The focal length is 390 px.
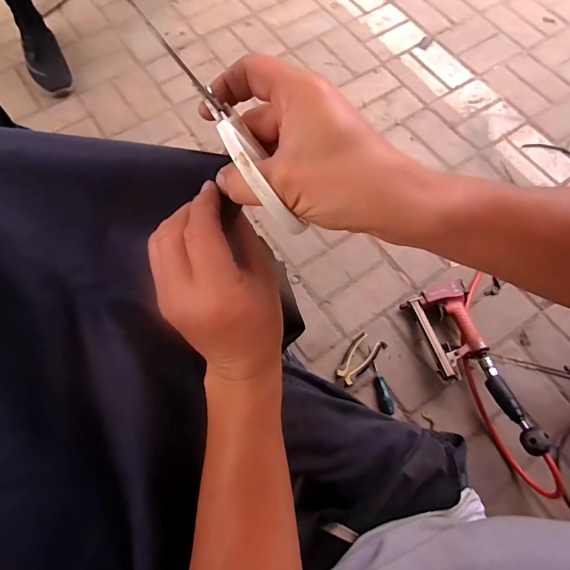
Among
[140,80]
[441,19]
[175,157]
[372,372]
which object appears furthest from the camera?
[441,19]

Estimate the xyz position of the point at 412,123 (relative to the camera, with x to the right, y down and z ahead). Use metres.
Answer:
(0.353, -0.446, 1.087)

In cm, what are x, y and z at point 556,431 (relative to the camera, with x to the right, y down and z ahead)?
(53.2, 28.6, 76.8)

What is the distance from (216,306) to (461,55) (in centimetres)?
129.3

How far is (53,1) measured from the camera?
121.0 cm

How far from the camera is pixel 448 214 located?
0.676 feet

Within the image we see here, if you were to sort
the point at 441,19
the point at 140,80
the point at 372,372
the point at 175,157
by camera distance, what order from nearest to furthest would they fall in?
the point at 175,157 → the point at 372,372 → the point at 140,80 → the point at 441,19

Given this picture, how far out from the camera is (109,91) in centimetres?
108.8

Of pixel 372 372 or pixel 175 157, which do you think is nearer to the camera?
pixel 175 157

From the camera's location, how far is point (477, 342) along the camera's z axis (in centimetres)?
77.6

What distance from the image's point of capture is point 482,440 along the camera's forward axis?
2.530 ft

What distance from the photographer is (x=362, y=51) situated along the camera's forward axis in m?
1.151

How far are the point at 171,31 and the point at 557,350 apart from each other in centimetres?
134.9

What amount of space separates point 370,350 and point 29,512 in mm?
656

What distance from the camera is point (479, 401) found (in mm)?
784

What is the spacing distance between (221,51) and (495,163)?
856mm

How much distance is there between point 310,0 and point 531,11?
0.690 m

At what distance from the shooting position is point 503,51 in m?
1.173

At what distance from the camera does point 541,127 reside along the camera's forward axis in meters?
1.060

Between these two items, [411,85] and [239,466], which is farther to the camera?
[411,85]

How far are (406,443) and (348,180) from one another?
0.342 meters

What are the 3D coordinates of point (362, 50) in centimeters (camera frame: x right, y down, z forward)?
(22.6, -68.7, 115.0)

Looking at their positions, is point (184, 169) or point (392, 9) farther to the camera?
point (392, 9)
